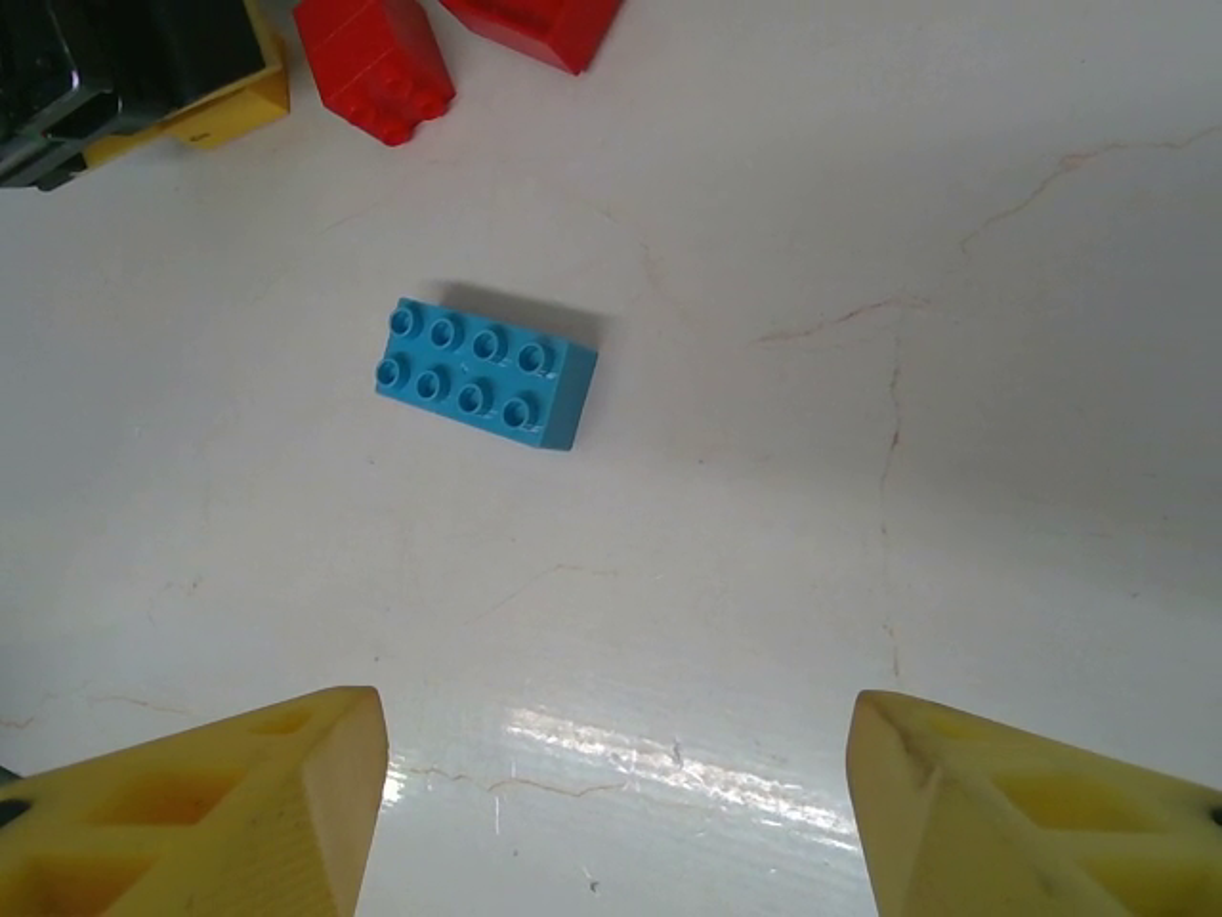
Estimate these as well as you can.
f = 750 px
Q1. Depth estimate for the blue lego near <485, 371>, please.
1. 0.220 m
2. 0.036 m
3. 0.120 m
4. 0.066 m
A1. 1. 0.220 m

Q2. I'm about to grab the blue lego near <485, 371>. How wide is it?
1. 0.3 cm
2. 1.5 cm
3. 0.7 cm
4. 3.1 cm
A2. 4. 3.1 cm

